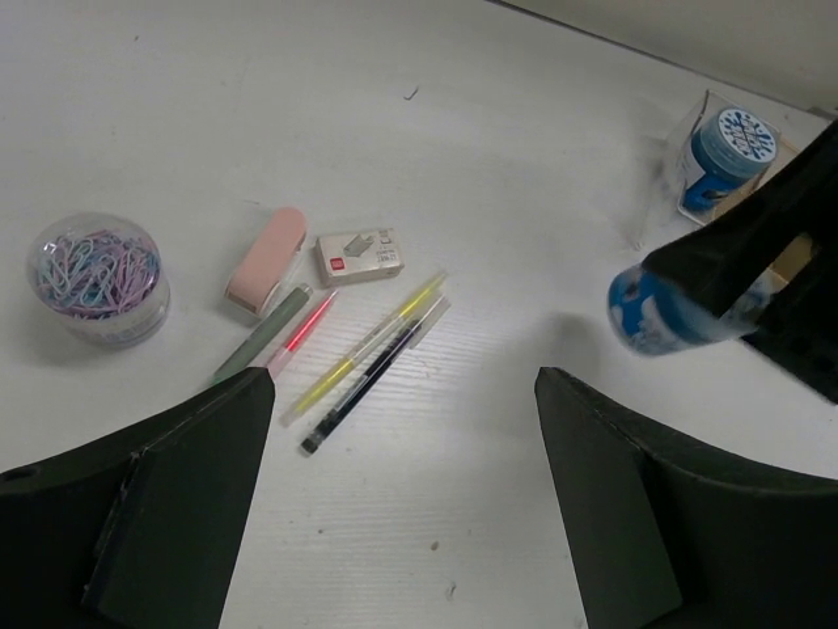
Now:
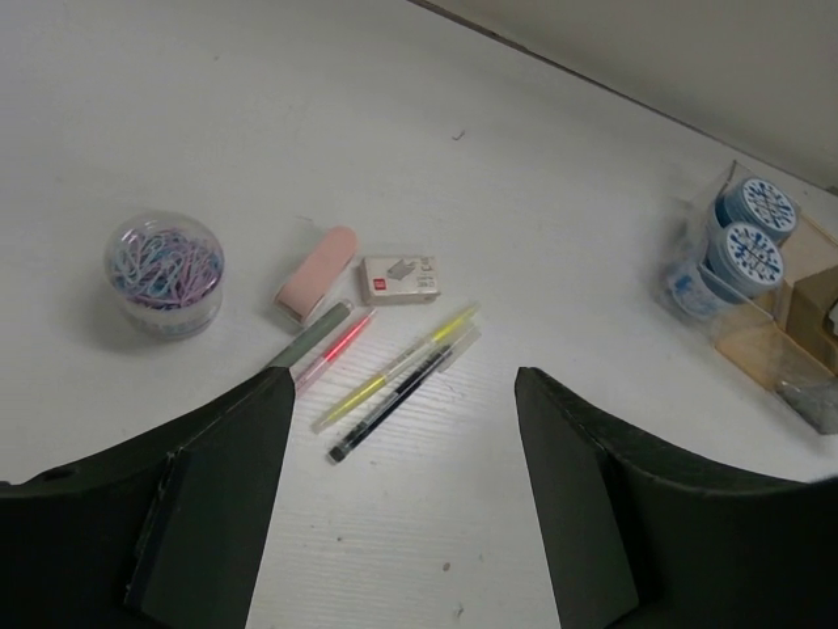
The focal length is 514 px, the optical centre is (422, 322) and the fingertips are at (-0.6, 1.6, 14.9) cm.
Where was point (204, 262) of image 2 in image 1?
[140, 263]
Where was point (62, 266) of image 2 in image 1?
out of view
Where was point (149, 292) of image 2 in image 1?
[83, 302]
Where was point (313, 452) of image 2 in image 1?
[284, 446]
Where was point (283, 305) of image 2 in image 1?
[234, 298]
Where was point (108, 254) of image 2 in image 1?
[31, 267]
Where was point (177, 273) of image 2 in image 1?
[110, 278]
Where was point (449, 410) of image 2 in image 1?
[424, 387]
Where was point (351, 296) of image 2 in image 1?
[309, 280]
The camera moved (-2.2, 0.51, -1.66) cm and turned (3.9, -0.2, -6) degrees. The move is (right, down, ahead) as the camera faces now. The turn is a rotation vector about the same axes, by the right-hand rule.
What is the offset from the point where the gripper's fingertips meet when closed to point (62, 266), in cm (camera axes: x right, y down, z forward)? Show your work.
Same point in image 1: out of view, so can't triangulate
Estimated depth ≈ 29.8 cm
Right of the camera ≈ -21.2 cm
Down from the camera ≈ -3.3 cm
From the fingertips = (right, down, depth) - fingertips = (-21.2, -3.3, 29.8) - (-0.6, 1.6, 14.9) = (-20.6, -4.9, 14.9) cm
Between the fingers? no
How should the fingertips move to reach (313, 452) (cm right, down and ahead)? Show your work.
Same point in image 1: (284, 446)
Lens distortion: small
Corrected for the turn = (284, 446) rotated by (-3.9, 0.2, 6) degrees = (269, 468)
Parallax in x = 269 - 313 = -44 px
Pixels from centre = 269 - 422 = -153 px
Depth = (focal length · move right - pixels from centre · move ahead) / parallax = (514 · (-2.2) - (-153) · (-1.66)) / (-44) = (-1130.8 - 253.98) / (-44) = -1384.78 / (-44) = 31.5 cm
Right of the camera = (x - centre x) · depth / focal length = (313 - 422) · 31.5 / 514 = -6.7 cm
Down from the camera = (y - centre y) · depth / focal length = (452 - 322) · 31.5 / 514 = 8.0 cm
From the fingertips = (right, down, depth) - fingertips = (-6.7, 8.0, 31.5) - (-0.6, 1.6, 14.9) = (-6.1, 6.4, 16.6) cm
Between the fingers? no
